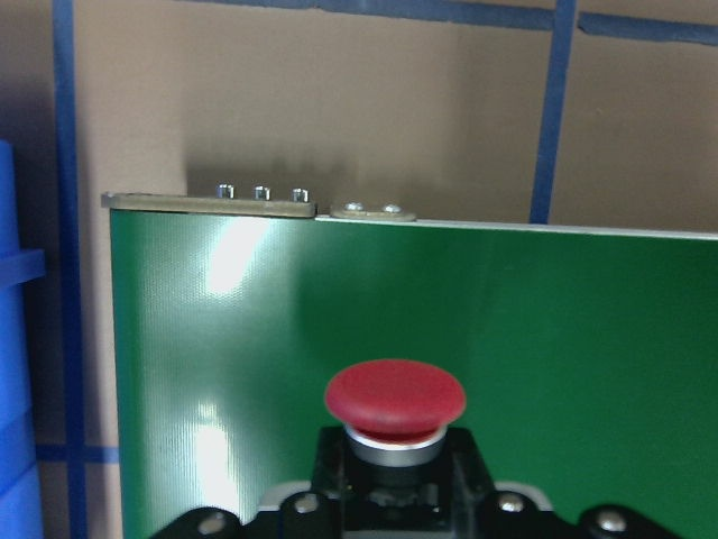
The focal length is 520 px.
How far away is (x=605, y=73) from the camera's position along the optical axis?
257mm

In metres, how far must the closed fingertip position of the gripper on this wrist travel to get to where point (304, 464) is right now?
0.069

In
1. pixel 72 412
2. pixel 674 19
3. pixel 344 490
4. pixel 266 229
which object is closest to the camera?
pixel 344 490

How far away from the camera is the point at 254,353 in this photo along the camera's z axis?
8.13 inches

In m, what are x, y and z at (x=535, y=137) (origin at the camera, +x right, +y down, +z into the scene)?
(0.087, -0.067, 0.262)

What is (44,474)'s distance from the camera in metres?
0.286

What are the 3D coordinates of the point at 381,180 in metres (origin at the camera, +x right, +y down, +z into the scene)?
(0.010, -0.046, 0.263)

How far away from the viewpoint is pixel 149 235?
0.195m

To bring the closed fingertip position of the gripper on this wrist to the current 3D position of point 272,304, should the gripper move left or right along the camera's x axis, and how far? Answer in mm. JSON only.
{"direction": "left", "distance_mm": 47}

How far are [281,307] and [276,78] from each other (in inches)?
4.68

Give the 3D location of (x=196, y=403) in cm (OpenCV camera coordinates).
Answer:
(-6.6, 5.3, 20.9)

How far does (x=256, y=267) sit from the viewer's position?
0.656 ft

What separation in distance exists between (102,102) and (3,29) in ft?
0.181

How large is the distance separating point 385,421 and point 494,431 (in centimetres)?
9.1

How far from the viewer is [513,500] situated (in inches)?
4.43

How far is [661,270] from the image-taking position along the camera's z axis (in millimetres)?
205

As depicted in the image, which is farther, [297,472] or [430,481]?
[297,472]

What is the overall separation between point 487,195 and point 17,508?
11.36 inches

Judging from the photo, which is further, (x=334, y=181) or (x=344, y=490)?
(x=334, y=181)

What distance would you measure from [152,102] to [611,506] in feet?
0.816

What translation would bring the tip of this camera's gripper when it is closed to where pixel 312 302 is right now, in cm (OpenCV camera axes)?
(-3.2, -4.5, 4.3)

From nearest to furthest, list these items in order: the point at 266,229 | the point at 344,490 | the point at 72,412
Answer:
the point at 344,490
the point at 266,229
the point at 72,412

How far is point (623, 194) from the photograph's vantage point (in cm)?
26.8

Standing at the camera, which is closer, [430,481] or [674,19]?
[430,481]

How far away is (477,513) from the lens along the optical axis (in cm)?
11.5

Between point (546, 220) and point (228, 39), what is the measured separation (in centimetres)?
18.2

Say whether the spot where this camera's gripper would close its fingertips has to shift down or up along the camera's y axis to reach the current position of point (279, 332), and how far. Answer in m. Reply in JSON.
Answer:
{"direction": "up", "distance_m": 0.033}
